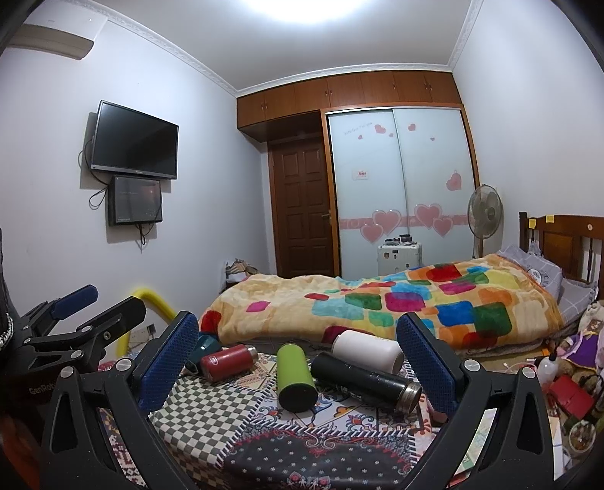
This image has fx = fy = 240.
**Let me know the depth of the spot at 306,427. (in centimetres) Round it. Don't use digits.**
twenty-nine centimetres

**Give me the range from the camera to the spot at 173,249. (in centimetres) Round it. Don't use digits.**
one hundred fifty-eight centimetres

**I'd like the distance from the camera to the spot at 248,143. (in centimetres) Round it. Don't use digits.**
two hundred seventy-seven centimetres

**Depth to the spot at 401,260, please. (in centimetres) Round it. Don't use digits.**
one hundred eighty-one centimetres

